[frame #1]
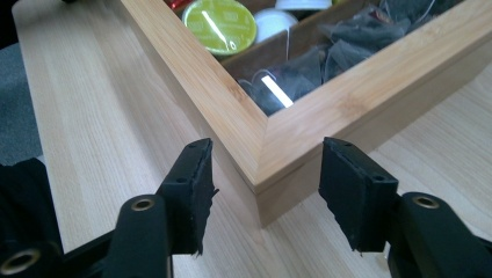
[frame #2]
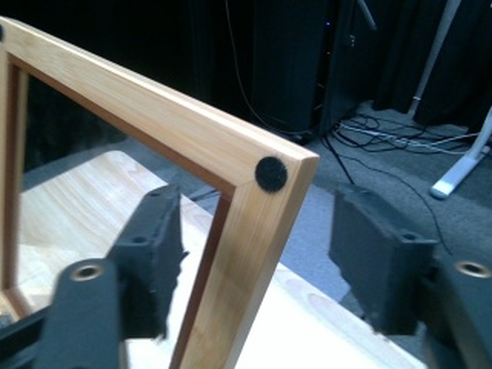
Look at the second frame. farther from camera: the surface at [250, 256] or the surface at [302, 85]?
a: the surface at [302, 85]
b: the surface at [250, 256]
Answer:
a
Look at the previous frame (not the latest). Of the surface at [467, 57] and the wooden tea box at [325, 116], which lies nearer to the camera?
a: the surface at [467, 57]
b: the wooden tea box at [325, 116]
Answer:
b
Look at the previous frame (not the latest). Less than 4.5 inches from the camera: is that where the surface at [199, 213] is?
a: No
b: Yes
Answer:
b
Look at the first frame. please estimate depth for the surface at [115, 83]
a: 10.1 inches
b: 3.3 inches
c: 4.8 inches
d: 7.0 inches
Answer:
a
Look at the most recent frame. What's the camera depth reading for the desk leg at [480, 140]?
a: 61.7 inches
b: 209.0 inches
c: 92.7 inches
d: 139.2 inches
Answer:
a
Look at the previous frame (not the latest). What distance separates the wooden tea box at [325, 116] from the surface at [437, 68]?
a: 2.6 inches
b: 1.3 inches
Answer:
a
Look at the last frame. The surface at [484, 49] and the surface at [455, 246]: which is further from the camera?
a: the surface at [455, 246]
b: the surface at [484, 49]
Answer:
b
